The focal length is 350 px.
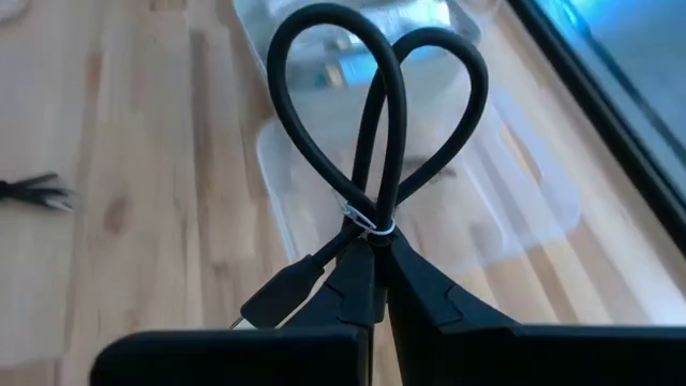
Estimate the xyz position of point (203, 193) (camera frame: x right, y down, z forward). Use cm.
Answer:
(-12.8, 0.0, 30.1)

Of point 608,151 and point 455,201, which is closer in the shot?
point 455,201

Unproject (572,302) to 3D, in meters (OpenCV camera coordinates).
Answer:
(0.182, 0.089, 0.281)

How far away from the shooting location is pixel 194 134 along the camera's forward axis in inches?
12.96

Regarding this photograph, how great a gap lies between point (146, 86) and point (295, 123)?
328 millimetres

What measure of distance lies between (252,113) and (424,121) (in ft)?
0.572

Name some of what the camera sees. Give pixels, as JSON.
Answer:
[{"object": "bundled black USB cable", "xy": [374, 128]}]

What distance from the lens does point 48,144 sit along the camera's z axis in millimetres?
312

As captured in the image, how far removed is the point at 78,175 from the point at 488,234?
361mm

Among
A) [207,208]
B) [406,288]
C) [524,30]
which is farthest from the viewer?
[524,30]

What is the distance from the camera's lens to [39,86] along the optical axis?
1.118 ft

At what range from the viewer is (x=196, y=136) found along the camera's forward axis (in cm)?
32.8

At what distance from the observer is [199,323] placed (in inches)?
9.95

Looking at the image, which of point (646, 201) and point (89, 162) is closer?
point (89, 162)

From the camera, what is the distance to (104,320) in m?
0.249

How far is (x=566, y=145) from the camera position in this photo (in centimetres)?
35.8

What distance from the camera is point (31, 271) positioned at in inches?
10.24

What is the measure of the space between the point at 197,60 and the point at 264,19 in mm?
126
